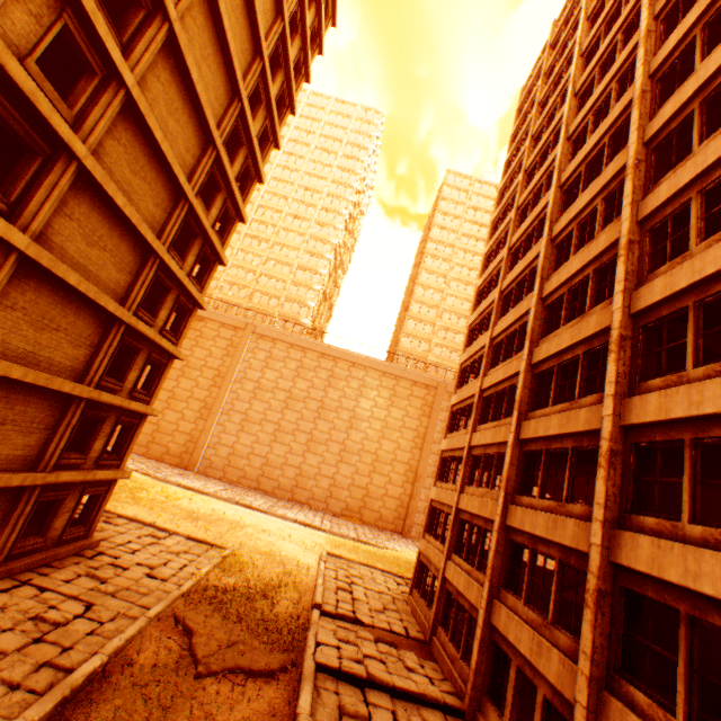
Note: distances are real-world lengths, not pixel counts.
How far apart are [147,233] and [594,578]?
1722 centimetres

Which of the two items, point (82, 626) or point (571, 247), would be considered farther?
point (571, 247)

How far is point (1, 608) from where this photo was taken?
10.4 metres

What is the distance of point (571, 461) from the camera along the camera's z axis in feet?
33.7

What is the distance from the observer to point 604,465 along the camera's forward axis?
8.49 m

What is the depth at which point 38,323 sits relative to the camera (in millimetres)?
10812

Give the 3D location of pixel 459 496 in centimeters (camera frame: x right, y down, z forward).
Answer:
(480, 661, 1755)

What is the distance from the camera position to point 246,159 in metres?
20.2

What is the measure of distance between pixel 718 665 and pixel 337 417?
34566 mm

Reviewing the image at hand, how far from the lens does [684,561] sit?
20.4 feet

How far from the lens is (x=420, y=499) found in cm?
4116

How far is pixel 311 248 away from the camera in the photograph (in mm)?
59625

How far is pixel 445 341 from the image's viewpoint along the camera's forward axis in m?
56.6

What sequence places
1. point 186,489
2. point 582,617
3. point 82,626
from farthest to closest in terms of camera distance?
point 186,489 → point 82,626 → point 582,617

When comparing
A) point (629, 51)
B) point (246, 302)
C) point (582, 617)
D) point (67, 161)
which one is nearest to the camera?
point (582, 617)

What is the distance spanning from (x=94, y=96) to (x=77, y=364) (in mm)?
8419

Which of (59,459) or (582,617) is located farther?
(59,459)

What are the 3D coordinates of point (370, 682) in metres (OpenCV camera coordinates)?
(0.30, 9.97, 11.18)

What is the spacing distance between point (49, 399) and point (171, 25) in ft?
42.8

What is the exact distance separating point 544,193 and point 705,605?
18.9 m

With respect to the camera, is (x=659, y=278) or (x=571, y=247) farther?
(x=571, y=247)

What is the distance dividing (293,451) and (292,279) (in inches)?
1123

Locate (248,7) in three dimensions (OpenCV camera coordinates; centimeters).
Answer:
(-504, -1587, 1620)
